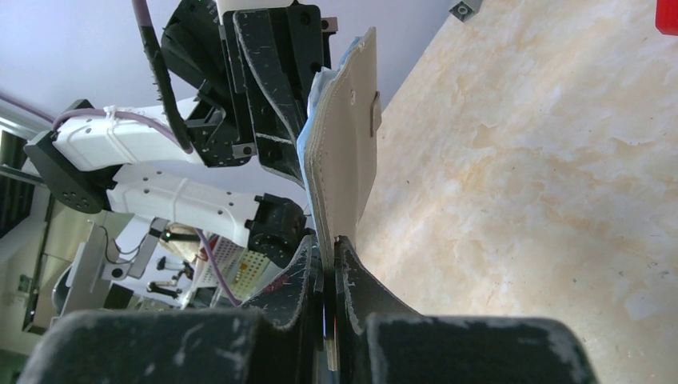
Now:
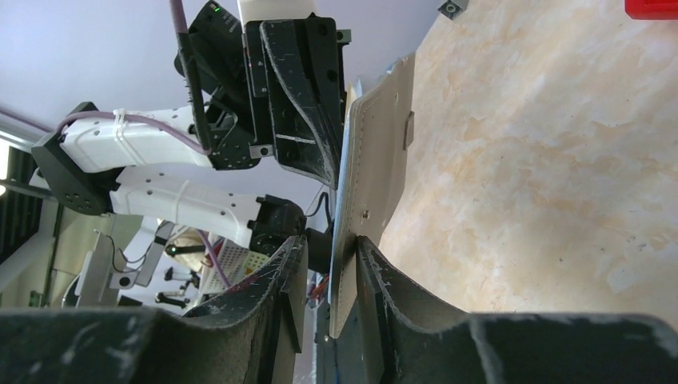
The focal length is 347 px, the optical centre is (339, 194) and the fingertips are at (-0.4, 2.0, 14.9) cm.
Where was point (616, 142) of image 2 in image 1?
[637, 161]
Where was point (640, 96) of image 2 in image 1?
[665, 115]
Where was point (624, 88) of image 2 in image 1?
[648, 105]
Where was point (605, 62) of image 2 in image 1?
[628, 76]
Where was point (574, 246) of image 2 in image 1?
[590, 266]
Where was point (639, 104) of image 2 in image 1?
[664, 123]
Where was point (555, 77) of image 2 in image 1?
[572, 88]
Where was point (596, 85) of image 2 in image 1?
[616, 100]
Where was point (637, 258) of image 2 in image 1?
[659, 285]
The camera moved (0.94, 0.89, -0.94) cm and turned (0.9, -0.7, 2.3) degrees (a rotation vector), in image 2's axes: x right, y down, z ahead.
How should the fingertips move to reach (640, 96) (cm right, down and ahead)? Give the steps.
Match in image 1: (665, 115)
Lens distortion: small
With the camera's turn undone = (665, 115) rotated by (-0.9, 0.7, -2.3) degrees = (668, 107)
Shift in x = 668 - 640 = 28 px
Pixels from centre = 668 - 339 = 329 px
Depth = (focal length * move right - pixels from centre * move ahead) / shift = (347 * 0.94 - 329 * (-0.94)) / 28 = (326.18 - (-309.26)) / 28 = 635.44 / 28 = 22.7 cm
Right of the camera: about 20.0 cm
Down from the camera: about -6.5 cm
Offset = (right, down, depth) - fingertips = (20.0, -6.5, 22.7) - (-0.4, 2.0, 14.9) = (20.4, -8.5, 7.8) cm
Would closing now pinch that exact spot? no
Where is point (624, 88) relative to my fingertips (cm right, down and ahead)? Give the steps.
Match in image 1: (648, 105)
Lens distortion: small
With the camera's turn undone = (648, 105) rotated by (-0.9, 0.7, -2.3) degrees = (651, 97)
Shift in x = 651 - 624 = 27 px
Pixels from centre = 651 - 339 = 312 px
Depth = (focal length * move right - pixels from centre * move ahead) / shift = (347 * 0.94 - 312 * (-0.94)) / 27 = (326.18 - (-293.28)) / 27 = 619.46 / 27 = 22.9 cm
Right of the camera: about 19.2 cm
Down from the camera: about -7.1 cm
Offset = (right, down, depth) - fingertips = (19.2, -7.1, 22.9) - (-0.4, 2.0, 14.9) = (19.6, -9.1, 8.0) cm
Would closing now pinch that exact spot? no
